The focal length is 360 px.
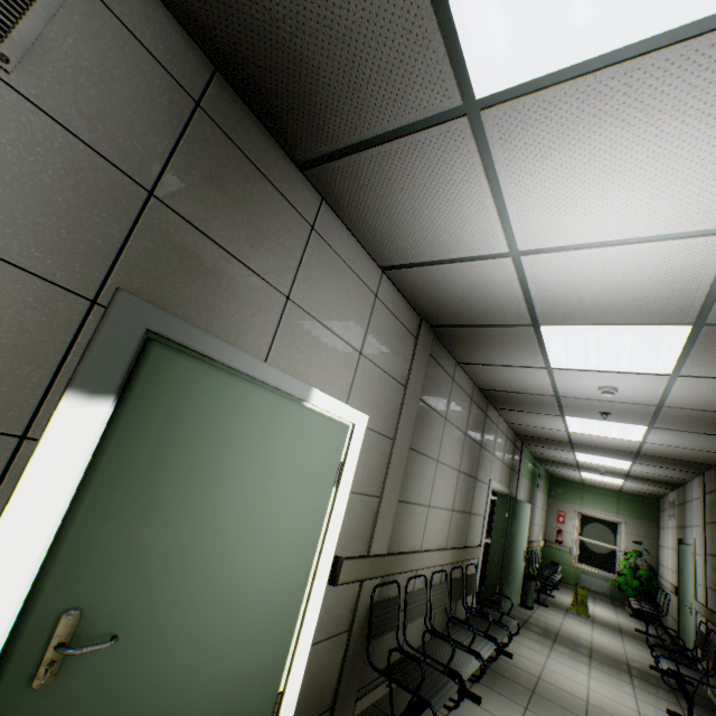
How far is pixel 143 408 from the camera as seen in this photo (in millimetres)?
1420

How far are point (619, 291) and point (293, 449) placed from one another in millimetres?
2300

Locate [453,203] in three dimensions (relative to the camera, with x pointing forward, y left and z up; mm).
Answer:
(1982, -530, 858)

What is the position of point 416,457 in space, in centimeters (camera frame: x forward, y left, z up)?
(356, -58, -99)

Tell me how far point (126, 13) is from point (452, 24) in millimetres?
1188

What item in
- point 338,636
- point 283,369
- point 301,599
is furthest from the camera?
point 338,636

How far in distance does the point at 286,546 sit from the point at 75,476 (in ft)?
4.11

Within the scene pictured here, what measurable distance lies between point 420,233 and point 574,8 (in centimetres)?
124

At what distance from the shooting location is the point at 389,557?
3096 millimetres

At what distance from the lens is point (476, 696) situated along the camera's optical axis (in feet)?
11.4

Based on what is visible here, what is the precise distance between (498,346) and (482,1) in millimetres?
2831

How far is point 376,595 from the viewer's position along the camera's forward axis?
2969 millimetres

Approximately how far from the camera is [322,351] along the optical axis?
2.32 m

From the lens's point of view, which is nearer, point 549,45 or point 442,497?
point 549,45

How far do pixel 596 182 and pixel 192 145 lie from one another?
1819 mm

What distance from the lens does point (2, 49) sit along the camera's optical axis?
3.43 feet

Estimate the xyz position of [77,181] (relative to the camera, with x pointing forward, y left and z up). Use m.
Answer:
(1.22, 0.96, 0.60)

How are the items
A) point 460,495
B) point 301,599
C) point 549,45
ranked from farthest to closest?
point 460,495 > point 301,599 > point 549,45

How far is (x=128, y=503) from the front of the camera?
1.39 metres

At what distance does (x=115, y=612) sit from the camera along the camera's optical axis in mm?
1372

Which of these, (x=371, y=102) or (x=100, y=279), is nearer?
(x=100, y=279)

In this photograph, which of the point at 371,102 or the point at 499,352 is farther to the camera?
the point at 499,352

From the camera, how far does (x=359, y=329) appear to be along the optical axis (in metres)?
2.64
